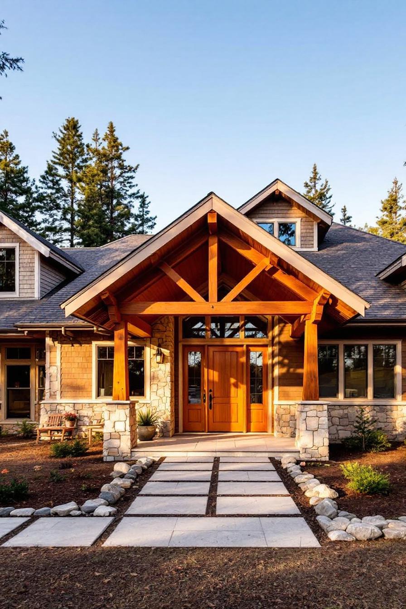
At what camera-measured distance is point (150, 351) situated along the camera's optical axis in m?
10.6

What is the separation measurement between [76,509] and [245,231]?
4852 mm

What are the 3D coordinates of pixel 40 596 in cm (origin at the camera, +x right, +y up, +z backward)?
(-126, -225, -339)

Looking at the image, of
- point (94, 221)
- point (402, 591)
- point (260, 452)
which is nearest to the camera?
point (402, 591)

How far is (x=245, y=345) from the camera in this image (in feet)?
35.6

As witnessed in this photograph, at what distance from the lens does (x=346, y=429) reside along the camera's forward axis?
10.2 m

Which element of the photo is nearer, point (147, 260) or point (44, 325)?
point (147, 260)

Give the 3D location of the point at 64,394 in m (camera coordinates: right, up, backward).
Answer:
(-3.41, -2.21, -10.82)

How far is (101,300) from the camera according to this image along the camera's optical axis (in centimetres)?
787

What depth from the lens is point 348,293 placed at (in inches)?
291

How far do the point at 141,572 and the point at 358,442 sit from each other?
6688 mm

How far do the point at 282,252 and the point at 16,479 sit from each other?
547 cm

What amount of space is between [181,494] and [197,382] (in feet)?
16.0

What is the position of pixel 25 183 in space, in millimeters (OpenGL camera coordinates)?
(-10965, 7492, -27203)

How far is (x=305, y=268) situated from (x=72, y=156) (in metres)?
27.2

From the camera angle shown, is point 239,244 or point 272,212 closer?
point 239,244

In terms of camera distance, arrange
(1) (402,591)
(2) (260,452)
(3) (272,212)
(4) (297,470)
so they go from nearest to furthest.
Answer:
1. (1) (402,591)
2. (4) (297,470)
3. (2) (260,452)
4. (3) (272,212)

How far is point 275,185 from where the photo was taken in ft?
39.6

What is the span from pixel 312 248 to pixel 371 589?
397 inches

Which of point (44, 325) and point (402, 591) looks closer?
point (402, 591)

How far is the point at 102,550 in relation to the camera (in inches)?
166

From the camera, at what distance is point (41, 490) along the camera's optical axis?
631 cm

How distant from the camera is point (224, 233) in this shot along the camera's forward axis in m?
8.10
